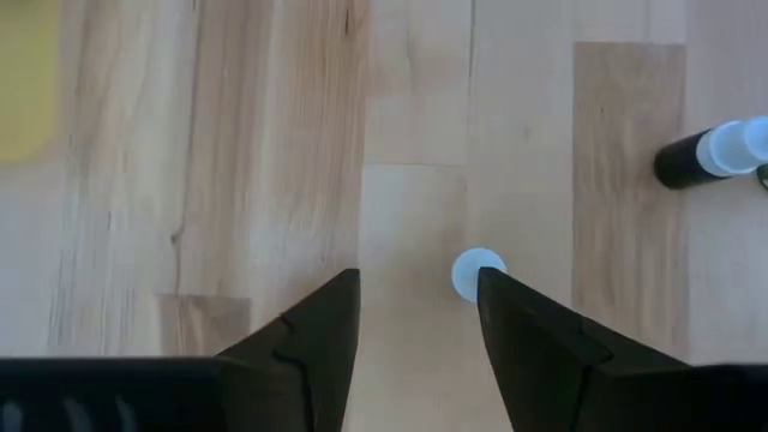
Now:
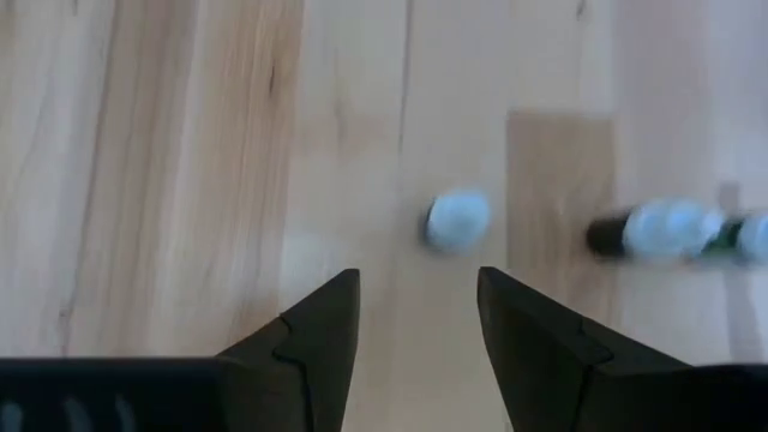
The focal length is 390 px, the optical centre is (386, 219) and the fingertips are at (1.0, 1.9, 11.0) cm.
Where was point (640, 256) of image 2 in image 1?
[710, 176]
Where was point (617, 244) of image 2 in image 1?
[685, 168]
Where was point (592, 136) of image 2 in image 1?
[661, 63]
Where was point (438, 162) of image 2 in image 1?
[507, 100]
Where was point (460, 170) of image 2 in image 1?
[528, 106]
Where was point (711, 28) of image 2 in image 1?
out of view
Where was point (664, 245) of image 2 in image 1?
[736, 166]
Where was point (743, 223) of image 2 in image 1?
out of view
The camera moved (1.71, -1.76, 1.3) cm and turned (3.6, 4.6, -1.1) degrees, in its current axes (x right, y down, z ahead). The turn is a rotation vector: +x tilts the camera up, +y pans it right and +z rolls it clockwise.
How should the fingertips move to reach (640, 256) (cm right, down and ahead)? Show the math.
Same point in image 1: (710, 176)
Lens distortion: small
With the camera's turn undone = (710, 176) rotated by (-3.6, -4.6, 1.1) degrees = (660, 208)
Parallax in y = 208 − 256 = -48 px
Pixels from centre = 208 − 219 = -11 px
Depth = (focal length × move down − pixels from centre × move ahead) ÷ parallax = (390 × (-1.76) − (-11) × 1.3) ÷ (-48) = (-686.4 − (-14.3)) ÷ (-48) = -672.1 ÷ (-48) = 14.0 cm
Right of the camera = (x − centre x) × depth ÷ focal length = (640 − 386) × 14.0 ÷ 390 = 9.1 cm
Down from the camera = (y − centre y) × depth ÷ focal length = (256 − 219) × 14.0 ÷ 390 = 1.3 cm
Offset = (right, down, depth) − fingertips = (9.1, 1.3, 14.0) − (1.0, 1.9, 11.0) = (8.1, -0.6, 3.0) cm
Between the fingers? no
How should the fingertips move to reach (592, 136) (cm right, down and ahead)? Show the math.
Same point in image 1: (661, 63)
Lens distortion: small
With the camera's turn undone = (661, 63) rotated by (-3.6, -4.6, 1.1) degrees = (614, 102)
Parallax in y = 102 − 136 = -34 px
Pixels from centre = 102 − 219 = -117 px
Depth = (focal length × move down − pixels from centre × move ahead) ÷ parallax = (390 × (-1.76) − (-117) × 1.3) ÷ (-34) = (-686.4 − (-152.1)) ÷ (-34) = -534.3 ÷ (-34) = 15.7 cm
Right of the camera = (x − centre x) × depth ÷ focal length = (592 − 386) × 15.7 ÷ 390 = 8.3 cm
Down from the camera = (y − centre y) × depth ÷ focal length = (136 − 219) × 15.7 ÷ 390 = -3.3 cm
Offset = (right, down, depth) − fingertips = (8.3, -3.3, 15.7) − (1.0, 1.9, 11.0) = (7.3, -5.2, 4.7) cm
Between the fingers? no
